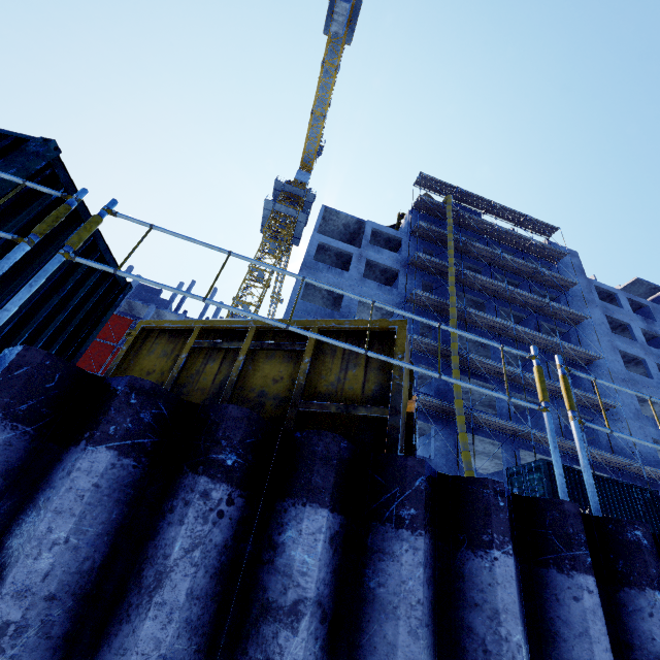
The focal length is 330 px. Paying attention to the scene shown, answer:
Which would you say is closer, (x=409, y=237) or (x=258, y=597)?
(x=258, y=597)

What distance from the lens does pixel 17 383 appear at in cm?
148

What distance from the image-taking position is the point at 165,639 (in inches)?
47.0

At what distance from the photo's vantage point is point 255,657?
1.28 metres

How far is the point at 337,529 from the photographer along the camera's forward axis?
5.26 feet

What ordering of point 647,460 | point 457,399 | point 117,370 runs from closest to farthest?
point 117,370, point 457,399, point 647,460

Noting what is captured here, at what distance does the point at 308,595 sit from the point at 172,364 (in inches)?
129

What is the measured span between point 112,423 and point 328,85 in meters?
50.4

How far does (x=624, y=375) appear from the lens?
27594mm

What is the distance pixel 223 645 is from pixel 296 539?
0.46 meters

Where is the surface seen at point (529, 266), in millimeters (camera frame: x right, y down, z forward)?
(17904, -5691, 29609)

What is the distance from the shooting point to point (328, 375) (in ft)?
11.1

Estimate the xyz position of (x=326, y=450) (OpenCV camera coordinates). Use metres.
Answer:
(-0.02, 0.62, 1.71)

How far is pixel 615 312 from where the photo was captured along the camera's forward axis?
32.2 m

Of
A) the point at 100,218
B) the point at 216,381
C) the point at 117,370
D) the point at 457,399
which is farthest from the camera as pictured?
the point at 457,399

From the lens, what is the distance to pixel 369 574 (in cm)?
156

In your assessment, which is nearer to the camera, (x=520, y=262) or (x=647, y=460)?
(x=647, y=460)

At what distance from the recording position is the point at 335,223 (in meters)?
29.7

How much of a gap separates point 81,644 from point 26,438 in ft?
2.77

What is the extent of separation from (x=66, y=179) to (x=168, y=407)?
3.92 m

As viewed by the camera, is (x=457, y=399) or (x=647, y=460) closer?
(x=457, y=399)

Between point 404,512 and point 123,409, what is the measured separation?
4.77ft

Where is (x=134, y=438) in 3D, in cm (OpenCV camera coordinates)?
(-91, 51, 153)
